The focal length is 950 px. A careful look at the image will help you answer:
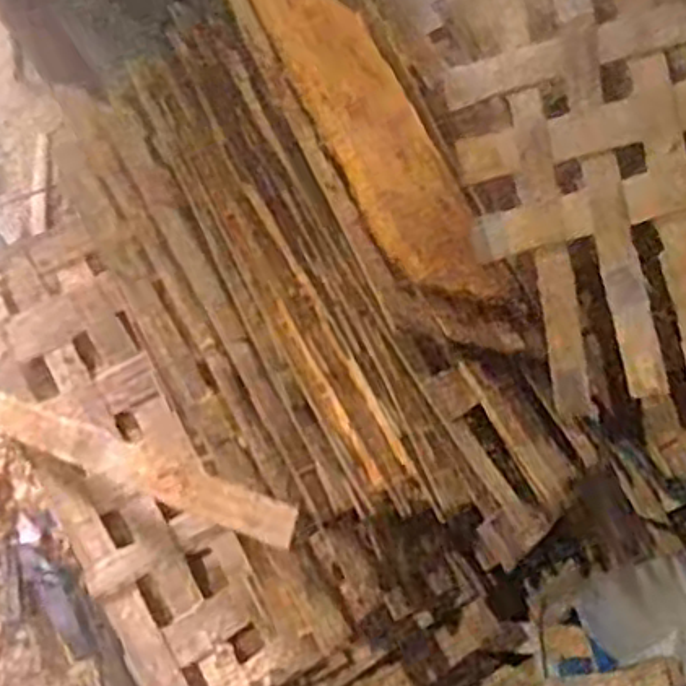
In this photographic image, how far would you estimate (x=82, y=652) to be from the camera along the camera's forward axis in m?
0.869

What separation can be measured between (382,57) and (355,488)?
435 millimetres

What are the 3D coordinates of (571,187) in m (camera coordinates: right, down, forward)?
(0.189, -0.128, 0.766)

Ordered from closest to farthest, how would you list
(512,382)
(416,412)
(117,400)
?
(416,412), (512,382), (117,400)

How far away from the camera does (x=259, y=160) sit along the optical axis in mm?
756

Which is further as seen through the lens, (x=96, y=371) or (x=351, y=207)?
(x=96, y=371)

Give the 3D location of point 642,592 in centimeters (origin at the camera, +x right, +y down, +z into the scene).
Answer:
(25.7, 21.3, 80.4)

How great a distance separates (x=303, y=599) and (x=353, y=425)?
0.430 ft

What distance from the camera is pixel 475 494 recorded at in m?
0.654

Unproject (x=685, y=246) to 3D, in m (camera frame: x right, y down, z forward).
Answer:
(0.267, -0.075, 0.719)

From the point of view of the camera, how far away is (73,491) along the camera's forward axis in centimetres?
78.4

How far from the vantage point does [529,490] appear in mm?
681

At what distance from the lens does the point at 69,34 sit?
925mm

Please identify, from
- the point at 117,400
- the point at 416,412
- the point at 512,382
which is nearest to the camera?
the point at 416,412

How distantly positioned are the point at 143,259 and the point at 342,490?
0.784 feet

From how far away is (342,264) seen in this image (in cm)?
70.2

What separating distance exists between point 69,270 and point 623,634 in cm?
57.5

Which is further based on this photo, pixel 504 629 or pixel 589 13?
pixel 504 629

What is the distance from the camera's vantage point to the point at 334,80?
792 mm

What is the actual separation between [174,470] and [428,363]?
20.5cm

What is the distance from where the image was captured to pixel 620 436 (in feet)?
2.695

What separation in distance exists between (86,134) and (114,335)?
0.564 ft

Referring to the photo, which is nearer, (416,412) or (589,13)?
(416,412)
